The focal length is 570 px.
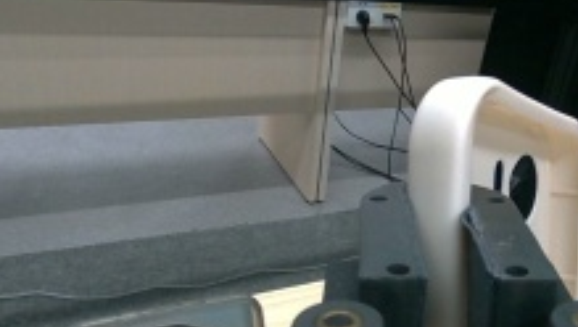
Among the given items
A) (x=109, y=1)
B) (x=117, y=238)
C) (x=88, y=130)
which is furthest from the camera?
(x=88, y=130)

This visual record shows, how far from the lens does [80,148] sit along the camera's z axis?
2.192 m

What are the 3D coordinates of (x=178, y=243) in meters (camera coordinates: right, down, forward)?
(-0.305, 0.231, 1.690)

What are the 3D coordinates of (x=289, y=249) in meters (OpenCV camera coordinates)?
(0.006, 0.252, 1.693)

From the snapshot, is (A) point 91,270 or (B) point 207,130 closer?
(A) point 91,270

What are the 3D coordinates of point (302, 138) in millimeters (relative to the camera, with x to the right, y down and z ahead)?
(51, -81, 1916)

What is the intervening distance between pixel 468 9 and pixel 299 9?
52.6 cm

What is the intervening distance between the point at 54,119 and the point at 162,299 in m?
0.537

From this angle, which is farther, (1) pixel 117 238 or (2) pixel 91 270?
(1) pixel 117 238

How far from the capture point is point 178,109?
1658 mm

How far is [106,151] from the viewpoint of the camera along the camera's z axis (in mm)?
2177

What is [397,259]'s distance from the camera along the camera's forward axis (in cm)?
8.2

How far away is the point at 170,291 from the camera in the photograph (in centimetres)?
150.6

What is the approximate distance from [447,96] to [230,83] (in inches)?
61.94

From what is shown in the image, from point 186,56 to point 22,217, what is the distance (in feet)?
2.241

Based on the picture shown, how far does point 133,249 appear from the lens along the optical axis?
5.441 feet

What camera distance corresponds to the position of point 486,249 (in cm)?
8.2

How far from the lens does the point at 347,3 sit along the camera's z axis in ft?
5.241

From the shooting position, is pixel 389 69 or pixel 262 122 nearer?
pixel 389 69

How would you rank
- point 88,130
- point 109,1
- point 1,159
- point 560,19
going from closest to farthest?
point 560,19 → point 109,1 → point 1,159 → point 88,130

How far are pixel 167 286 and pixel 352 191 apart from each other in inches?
29.07

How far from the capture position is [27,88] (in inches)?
60.00

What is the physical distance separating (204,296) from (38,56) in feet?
2.307
